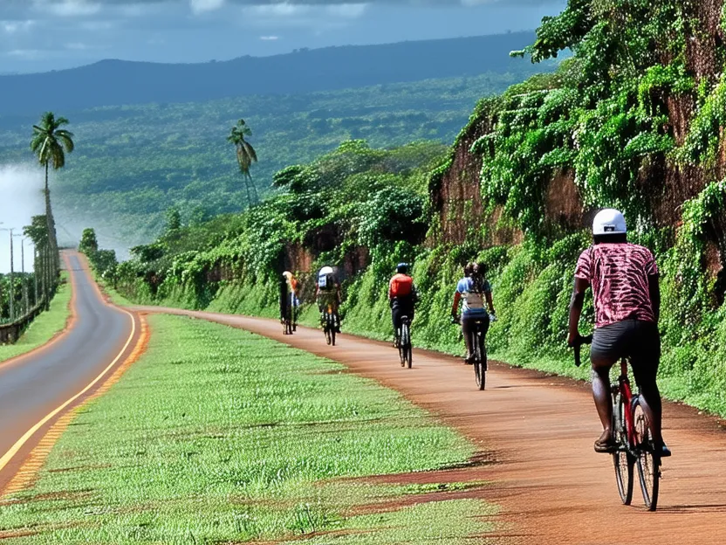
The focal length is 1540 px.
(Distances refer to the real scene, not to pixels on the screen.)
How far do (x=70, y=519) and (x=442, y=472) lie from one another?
3.13 m

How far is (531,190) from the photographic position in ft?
105

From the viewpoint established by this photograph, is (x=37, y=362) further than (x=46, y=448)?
Yes

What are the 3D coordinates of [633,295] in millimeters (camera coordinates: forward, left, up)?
(10069, -1778, -152)

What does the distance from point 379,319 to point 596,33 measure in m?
21.4

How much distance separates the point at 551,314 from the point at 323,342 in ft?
43.0

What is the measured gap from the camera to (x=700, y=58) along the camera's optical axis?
22.6 metres

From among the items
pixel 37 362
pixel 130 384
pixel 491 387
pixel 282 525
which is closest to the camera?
pixel 282 525

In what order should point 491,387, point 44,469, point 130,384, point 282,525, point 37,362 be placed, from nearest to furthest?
point 282,525 → point 44,469 → point 491,387 → point 130,384 → point 37,362

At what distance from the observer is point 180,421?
64.9 feet

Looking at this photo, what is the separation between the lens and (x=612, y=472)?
41.0 ft

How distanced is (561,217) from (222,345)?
14.0 meters

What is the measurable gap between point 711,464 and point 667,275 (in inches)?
428

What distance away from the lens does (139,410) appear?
861 inches

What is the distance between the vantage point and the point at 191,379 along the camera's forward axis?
2817 cm

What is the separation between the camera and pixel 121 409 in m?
22.6

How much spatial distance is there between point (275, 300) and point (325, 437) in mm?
62981

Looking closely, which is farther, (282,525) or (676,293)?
(676,293)

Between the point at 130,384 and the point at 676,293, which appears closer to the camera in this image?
the point at 676,293

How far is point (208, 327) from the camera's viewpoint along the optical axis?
5932cm

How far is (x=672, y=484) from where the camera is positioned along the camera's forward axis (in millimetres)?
11570

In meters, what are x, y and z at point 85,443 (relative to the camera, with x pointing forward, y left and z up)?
(17.99, 3.22, -1.98)

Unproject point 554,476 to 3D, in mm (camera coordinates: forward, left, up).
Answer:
(12354, -1544, -1644)
